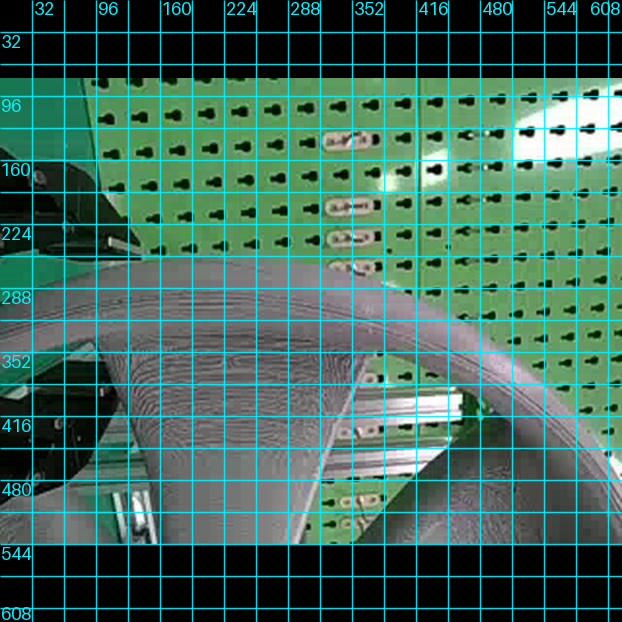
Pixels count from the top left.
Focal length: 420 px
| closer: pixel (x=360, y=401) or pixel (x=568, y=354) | pixel (x=360, y=401) |
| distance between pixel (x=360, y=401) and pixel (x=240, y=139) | 48 cm |
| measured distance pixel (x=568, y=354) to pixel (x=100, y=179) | 85 cm |
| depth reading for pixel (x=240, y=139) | 65 cm |
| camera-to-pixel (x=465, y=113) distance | 66 cm |
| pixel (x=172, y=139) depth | 64 cm |
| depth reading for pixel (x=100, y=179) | 64 cm |
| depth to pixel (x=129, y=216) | 66 cm |
